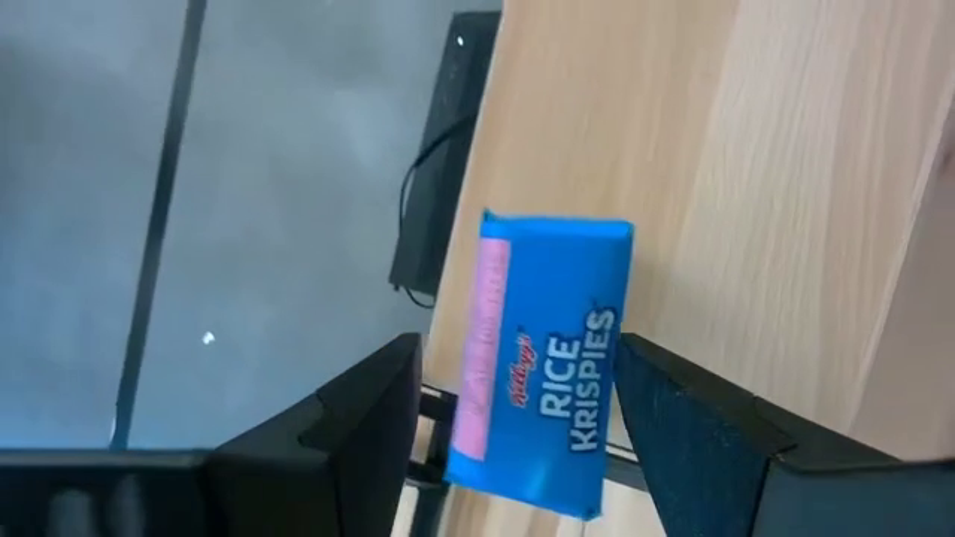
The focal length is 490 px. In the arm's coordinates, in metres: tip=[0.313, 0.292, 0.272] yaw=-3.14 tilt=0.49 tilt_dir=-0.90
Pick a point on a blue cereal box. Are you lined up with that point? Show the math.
Blue cereal box: at (552, 270)
Where the gripper would land: (527, 355)
Offset right in the picture ≈ 0.005 m
Offset up in the picture ≈ 0.020 m
Picture right, in the arm's axes = (cos(yaw), sin(yaw)) = (cos(-3.14), sin(-3.14)) = (-1.000, -0.002)
Picture up, in the arm's axes = (-sin(yaw), cos(yaw)) = (0.002, -1.000)
Move = offset right × picture right + offset up × picture up = 0.005 × (-1.000, -0.002) + 0.020 × (0.002, -1.000) = (-0.005, -0.020) m
Goal = tip + move = (0.313, 0.292) + (-0.005, -0.020) = (0.308, 0.272) m
Length of the move = √((-0.005)² + (-0.020)²) = 0.021 m
Lined up (within 0.02 m)? 0.021 ≥ 0.02, so no
